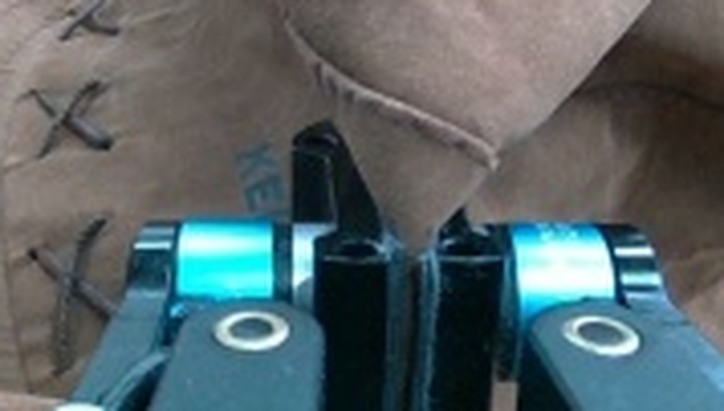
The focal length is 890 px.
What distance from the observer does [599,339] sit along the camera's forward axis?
77 mm

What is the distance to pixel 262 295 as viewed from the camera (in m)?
0.085

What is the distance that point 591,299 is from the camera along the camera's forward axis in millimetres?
87

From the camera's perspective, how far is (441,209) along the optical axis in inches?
3.78

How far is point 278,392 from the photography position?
6.7 cm

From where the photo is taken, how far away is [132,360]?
7.6cm
